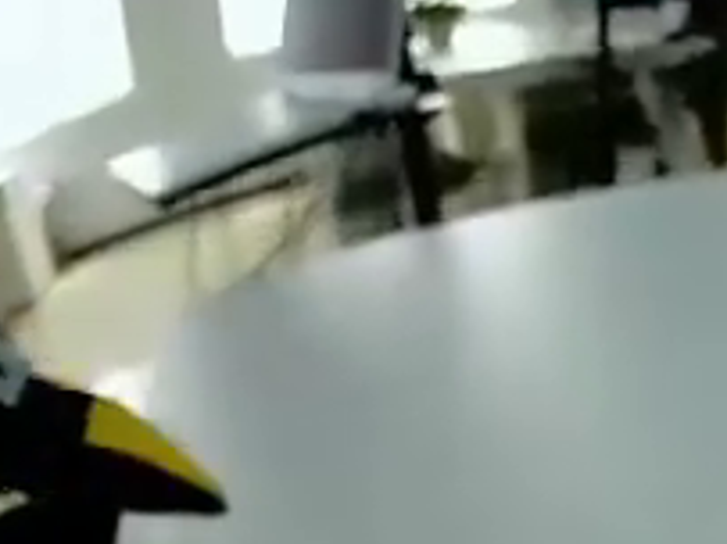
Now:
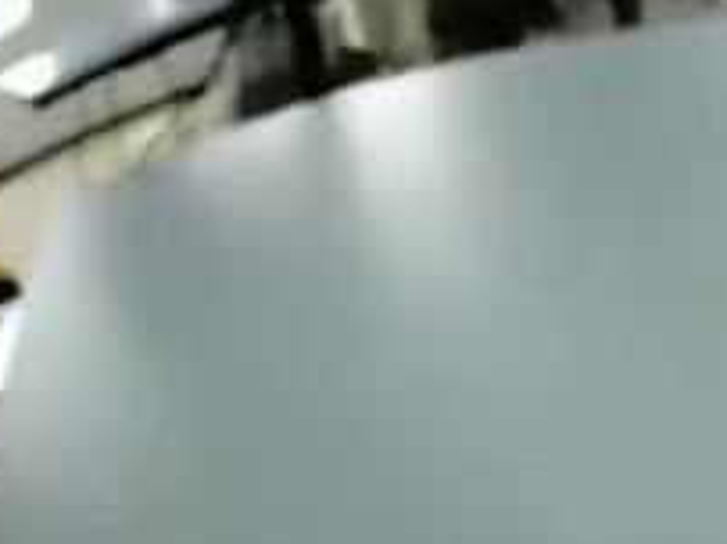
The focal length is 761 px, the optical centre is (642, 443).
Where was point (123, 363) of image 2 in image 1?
[247, 482]
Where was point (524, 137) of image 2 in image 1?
[639, 283]
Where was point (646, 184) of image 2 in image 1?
out of view
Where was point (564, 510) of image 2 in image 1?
out of view
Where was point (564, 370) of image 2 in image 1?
[690, 534]
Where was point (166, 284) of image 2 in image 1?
[288, 404]
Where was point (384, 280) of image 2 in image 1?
[511, 427]
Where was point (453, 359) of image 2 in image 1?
[582, 516]
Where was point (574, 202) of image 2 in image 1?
[692, 357]
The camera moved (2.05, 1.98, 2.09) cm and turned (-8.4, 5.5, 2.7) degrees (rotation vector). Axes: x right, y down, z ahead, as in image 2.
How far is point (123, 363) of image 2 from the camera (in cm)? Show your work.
Match in image 1: (247, 482)
Lens distortion: too large to triangulate
Depth by eye ≈ 31.1 cm
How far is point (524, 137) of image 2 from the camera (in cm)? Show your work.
Match in image 1: (639, 283)
Lens distortion: too large to triangulate
Depth by eye ≈ 47.4 cm
